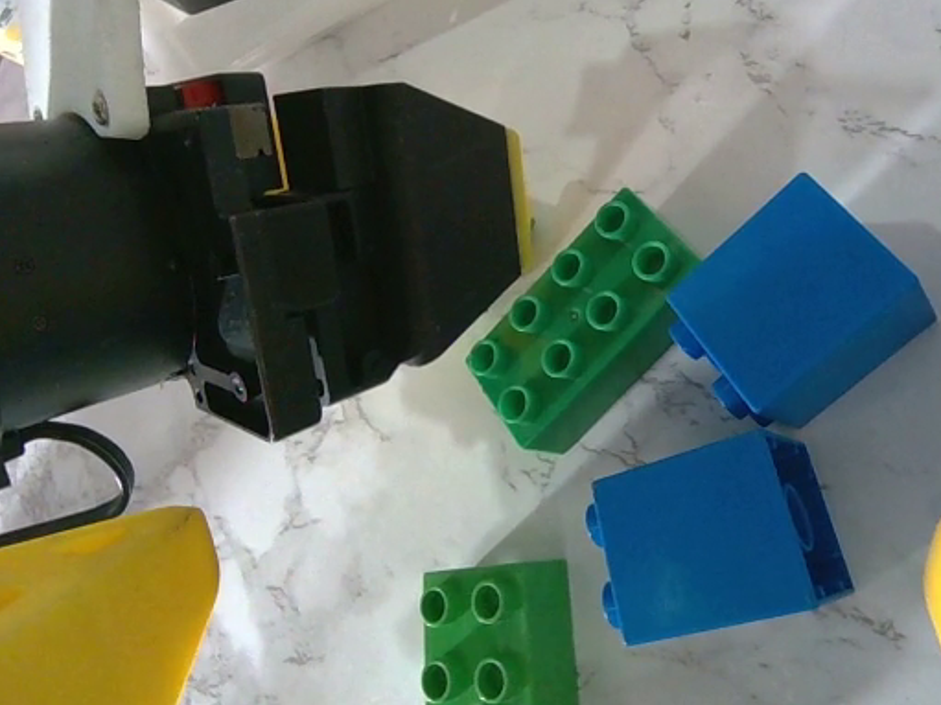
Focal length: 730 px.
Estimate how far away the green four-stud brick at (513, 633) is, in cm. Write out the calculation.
True size ≈ 3.6 cm
Opposite edges: (425, 636), (574, 632)
Size in pixels = √((574 - 425)² + (636 - 632)²) = 149 px
Distance = focal length · true size / size in pixels = 730 · 3.6 / 149 = 17.6 cm
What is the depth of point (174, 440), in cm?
28.7
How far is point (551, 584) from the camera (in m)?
0.174
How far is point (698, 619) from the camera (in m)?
0.131
